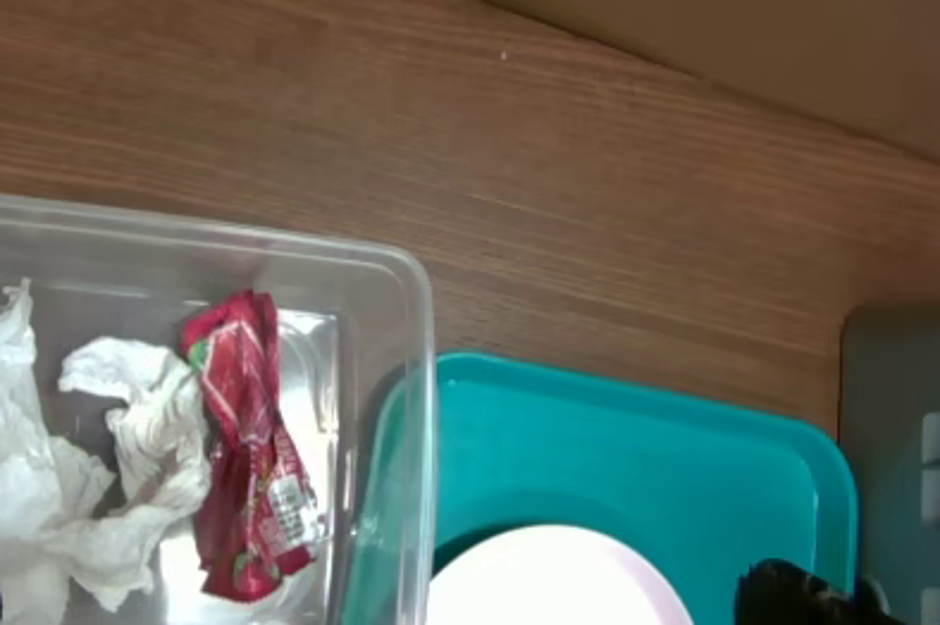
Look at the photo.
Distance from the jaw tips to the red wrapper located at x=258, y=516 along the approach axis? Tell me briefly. It's 19.9 centimetres.
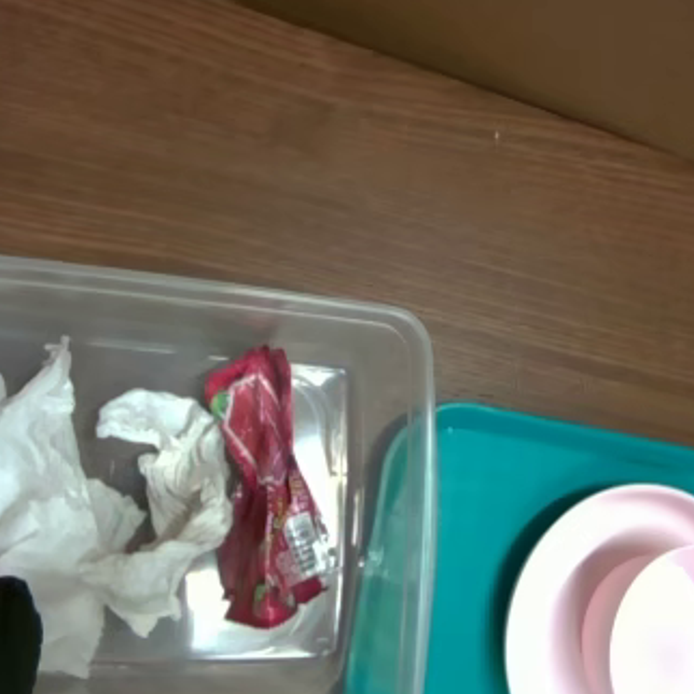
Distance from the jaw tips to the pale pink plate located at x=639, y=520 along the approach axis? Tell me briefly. It's 27.4 centimetres.
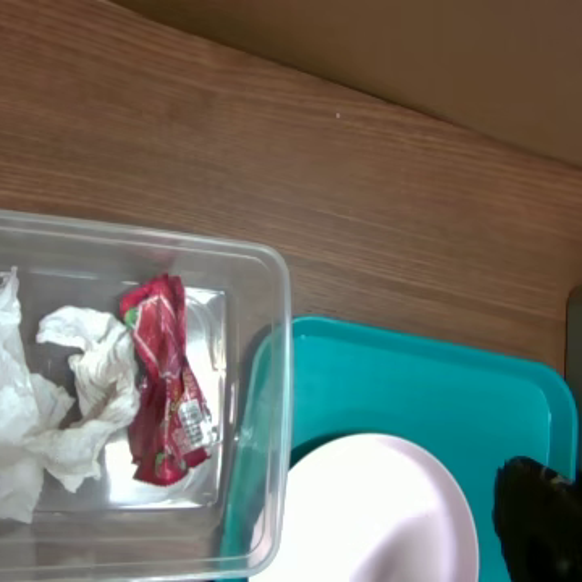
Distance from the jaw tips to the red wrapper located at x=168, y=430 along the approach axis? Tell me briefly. It's 19.7 centimetres.
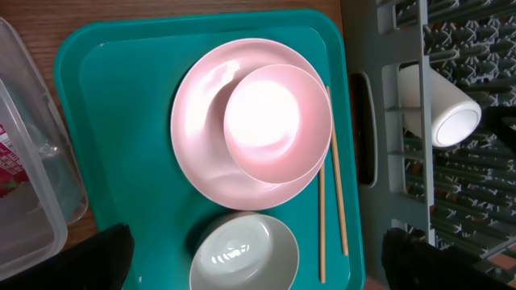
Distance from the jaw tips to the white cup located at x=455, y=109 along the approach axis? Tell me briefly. It's 18.9 centimetres.
